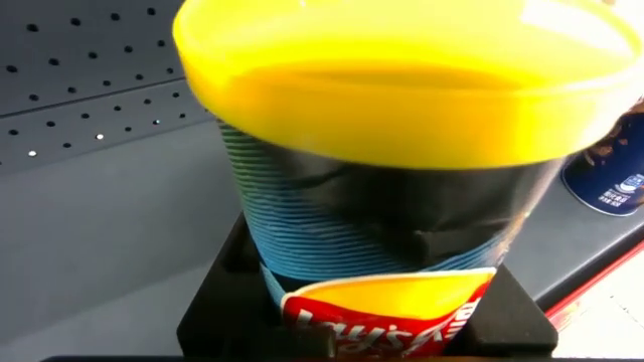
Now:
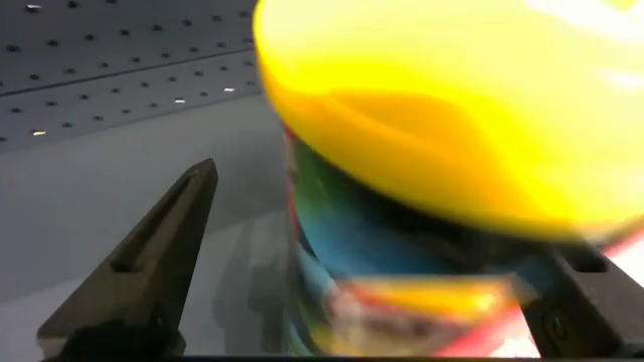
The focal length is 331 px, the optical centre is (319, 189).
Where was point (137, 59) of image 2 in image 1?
[109, 83]
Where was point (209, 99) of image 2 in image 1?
[184, 121]
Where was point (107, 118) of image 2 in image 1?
[78, 144]
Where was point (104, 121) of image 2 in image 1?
[73, 148]
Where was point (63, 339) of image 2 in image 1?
out of view
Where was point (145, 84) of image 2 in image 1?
[118, 108]
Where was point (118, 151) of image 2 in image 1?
[91, 179]
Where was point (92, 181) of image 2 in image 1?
[62, 214]
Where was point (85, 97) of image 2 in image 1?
[53, 123]
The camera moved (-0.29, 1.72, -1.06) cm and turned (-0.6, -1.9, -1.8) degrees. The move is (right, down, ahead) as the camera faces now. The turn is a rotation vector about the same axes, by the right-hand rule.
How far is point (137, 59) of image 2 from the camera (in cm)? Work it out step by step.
Same point in image 1: (109, 83)
Lens distortion: small
With the camera's turn undone = (109, 83) rotated by (0.6, 1.9, 1.8) degrees = (127, 75)
Disparity in y = 75 - 59 = 16 px
Pixels from centre = 75 - 189 = -114 px
Depth = (focal length * move down - pixels from centre * move ahead) / disparity = (331 * 1.72 - (-114) * (-1.06)) / 16 = (569.32 - 120.84) / 16 = 448.48 / 16 = 28.0 cm
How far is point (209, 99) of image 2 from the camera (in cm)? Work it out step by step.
Same point in image 1: (184, 121)
Lens distortion: small
With the camera's turn undone = (184, 121) rotated by (0.6, 1.9, 1.8) degrees = (199, 114)
Disparity in y = 114 - 99 = 15 px
Pixels from centre = 114 - 189 = -75 px
Depth = (focal length * move down - pixels from centre * move ahead) / disparity = (331 * 1.72 - (-75) * (-1.06)) / 15 = (569.32 - 79.5) / 15 = 489.82 / 15 = 32.7 cm
